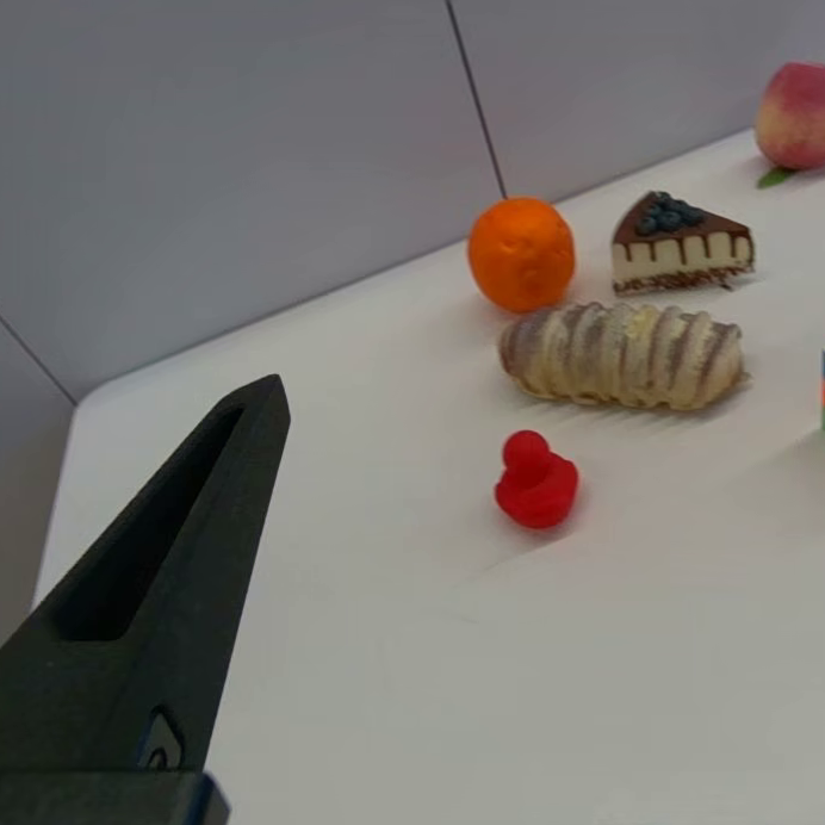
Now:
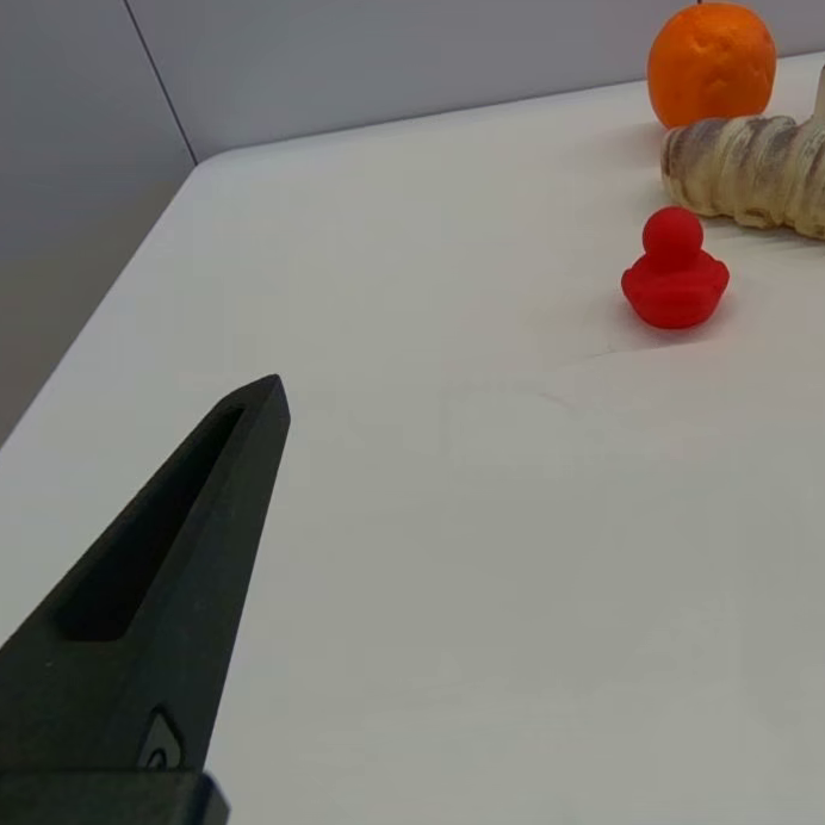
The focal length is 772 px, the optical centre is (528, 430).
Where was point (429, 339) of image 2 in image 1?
[349, 576]
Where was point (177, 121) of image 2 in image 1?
[41, 367]
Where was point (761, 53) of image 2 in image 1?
[558, 238]
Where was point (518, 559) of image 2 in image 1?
[475, 784]
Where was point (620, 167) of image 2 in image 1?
[460, 345]
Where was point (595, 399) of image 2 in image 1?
[499, 613]
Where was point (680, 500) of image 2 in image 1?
[583, 698]
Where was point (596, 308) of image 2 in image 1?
[477, 517]
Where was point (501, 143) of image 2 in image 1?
[355, 335]
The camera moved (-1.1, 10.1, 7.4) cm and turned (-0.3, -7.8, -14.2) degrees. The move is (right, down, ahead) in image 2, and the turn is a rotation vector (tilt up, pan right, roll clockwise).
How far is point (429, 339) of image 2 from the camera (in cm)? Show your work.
Same point in image 1: (349, 576)
Lens distortion: small
Corrected for the turn = (349, 576) rotated by (0.3, 7.8, 14.2) degrees = (427, 534)
Shift in y = 534 - 339 = 195 px
Pixels from centre = 534 - 430 = 104 px
Depth = (focal length * move down - pixels from centre * move ahead) / shift = (772 * 10.1 - 104 * 7.4) / 195 = (7797.2 - 769.6) / 195 = 7027.6 / 195 = 36.0 cm
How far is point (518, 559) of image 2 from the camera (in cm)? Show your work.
Same point in image 1: (475, 784)
Lens distortion: small
Corrected for the turn = (475, 784) rotated by (0.3, 7.8, 14.2) degrees = (495, 766)
Shift in y = 766 - 559 = 207 px
Pixels from centre = 766 - 430 = 336 px
Depth = (focal length * move down - pixels from centre * move ahead) / shift = (772 * 10.1 - 336 * 7.4) / 207 = (7797.2 - 2486.4) / 207 = 5310.8 / 207 = 25.7 cm
